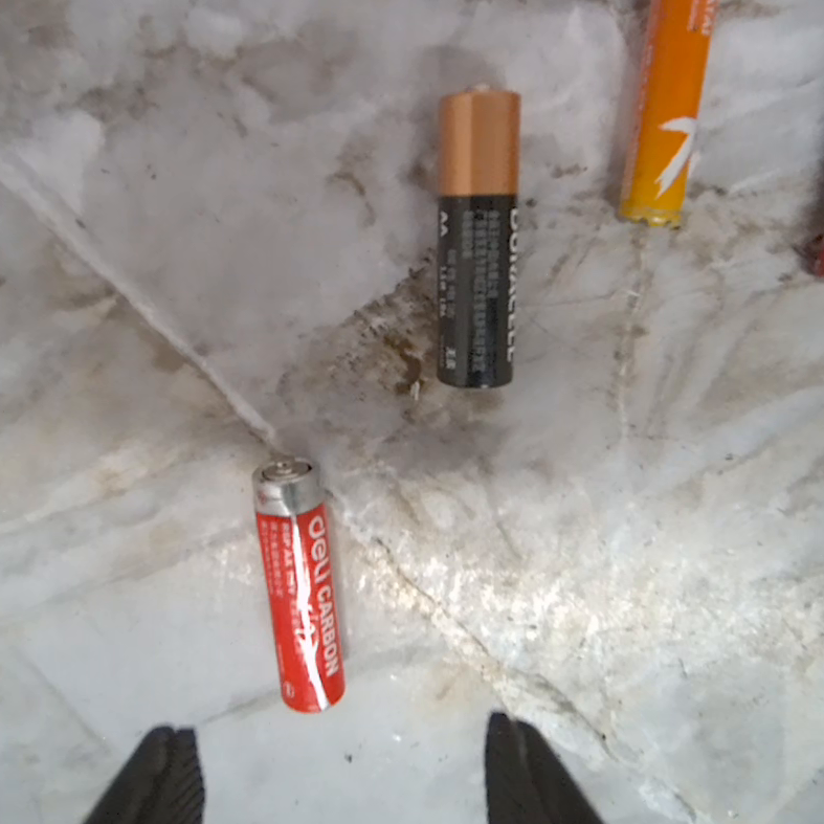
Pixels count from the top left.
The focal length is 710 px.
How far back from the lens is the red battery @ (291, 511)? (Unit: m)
Approximately 0.140 meters
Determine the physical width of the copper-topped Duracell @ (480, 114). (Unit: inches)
Approximately 0.5 inches
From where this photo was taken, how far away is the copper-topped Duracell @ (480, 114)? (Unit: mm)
Approximately 120 millimeters
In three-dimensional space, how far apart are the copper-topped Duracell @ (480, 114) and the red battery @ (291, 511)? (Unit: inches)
Approximately 3.1 inches
